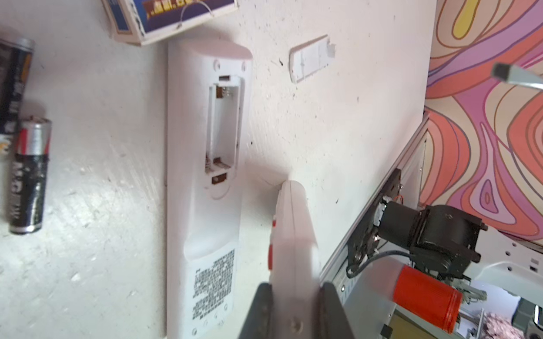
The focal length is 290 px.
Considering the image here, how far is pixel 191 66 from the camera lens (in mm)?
142

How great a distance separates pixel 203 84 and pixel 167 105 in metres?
0.027

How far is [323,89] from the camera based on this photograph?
0.899ft

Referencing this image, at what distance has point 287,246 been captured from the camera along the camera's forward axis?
0.312 ft

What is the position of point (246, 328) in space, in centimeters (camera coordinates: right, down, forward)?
(-0.6, 3.7, 7.8)

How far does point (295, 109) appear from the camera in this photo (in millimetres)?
250

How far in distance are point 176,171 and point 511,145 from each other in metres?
0.697

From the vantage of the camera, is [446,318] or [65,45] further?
[446,318]

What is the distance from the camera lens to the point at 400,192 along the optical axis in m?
0.570

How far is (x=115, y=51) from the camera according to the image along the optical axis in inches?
5.25

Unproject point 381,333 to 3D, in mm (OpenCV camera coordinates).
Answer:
(305, 414, 827)

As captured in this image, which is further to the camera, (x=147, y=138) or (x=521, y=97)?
(x=521, y=97)

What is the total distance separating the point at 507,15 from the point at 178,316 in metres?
0.652

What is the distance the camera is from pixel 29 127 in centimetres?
11.4

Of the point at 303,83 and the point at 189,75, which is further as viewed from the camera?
the point at 303,83

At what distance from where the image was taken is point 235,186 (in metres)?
0.191

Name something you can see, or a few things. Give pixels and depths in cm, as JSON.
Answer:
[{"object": "loose batteries", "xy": [4, 96], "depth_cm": 10.5}]

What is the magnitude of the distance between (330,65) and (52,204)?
0.766 ft
